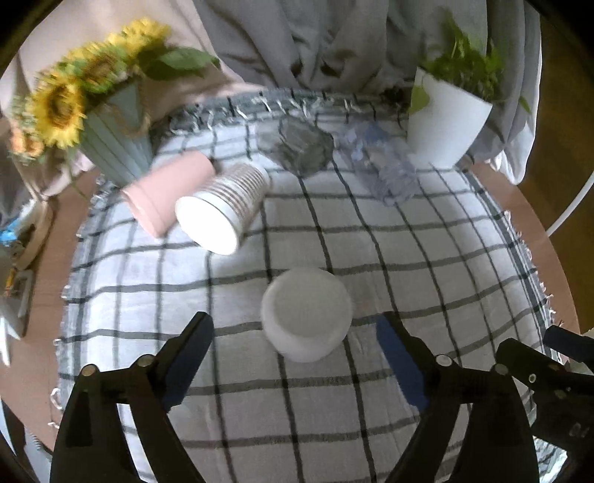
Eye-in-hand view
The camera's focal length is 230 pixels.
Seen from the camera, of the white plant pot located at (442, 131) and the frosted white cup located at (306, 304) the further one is the white plant pot.
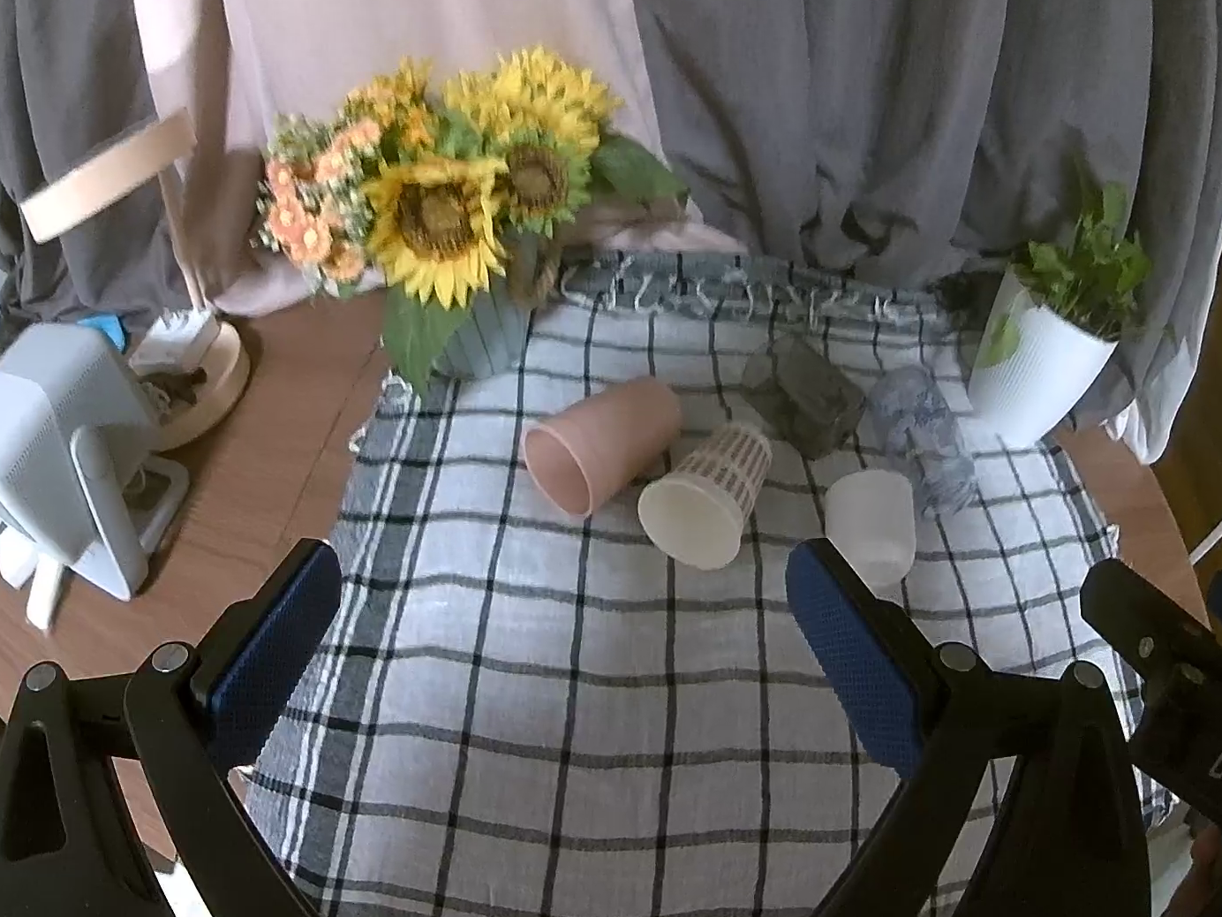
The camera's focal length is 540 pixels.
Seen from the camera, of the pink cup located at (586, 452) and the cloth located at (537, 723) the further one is the pink cup.
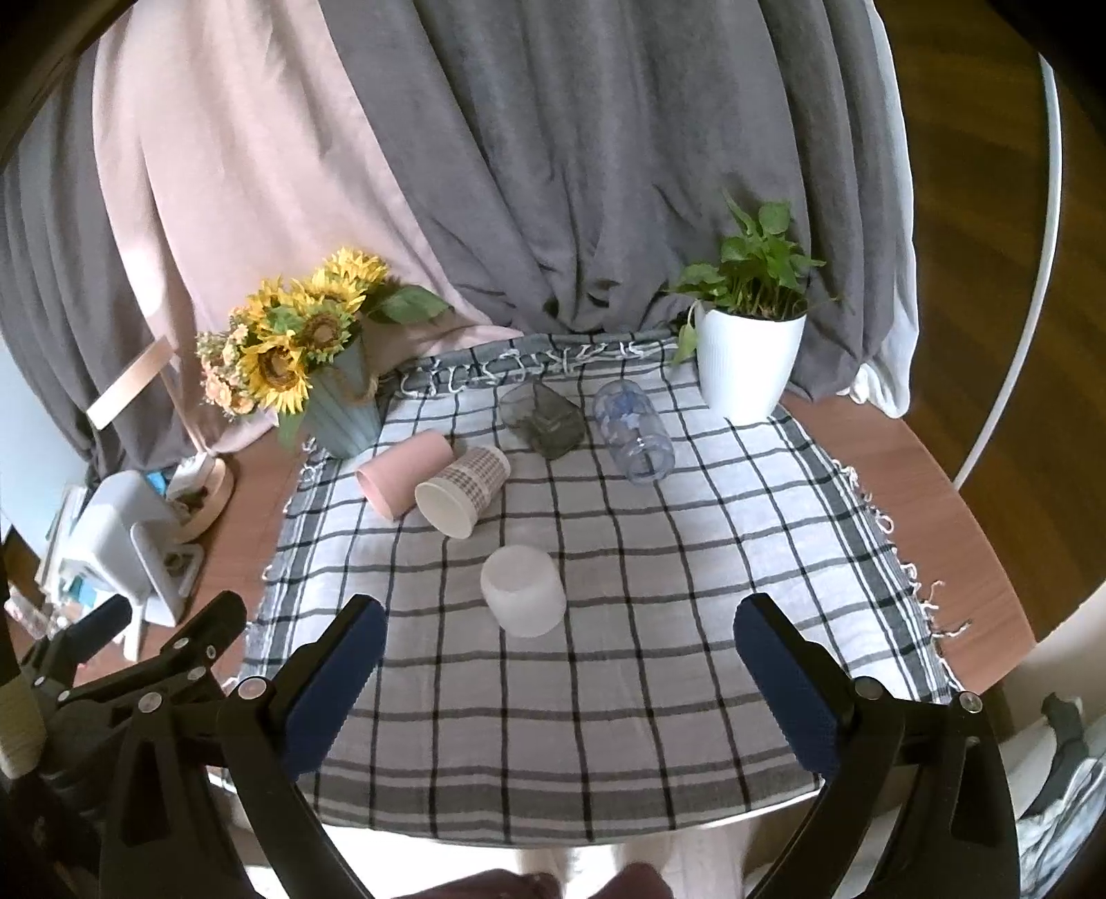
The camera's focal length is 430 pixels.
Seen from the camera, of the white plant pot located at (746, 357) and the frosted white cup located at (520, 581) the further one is the white plant pot.
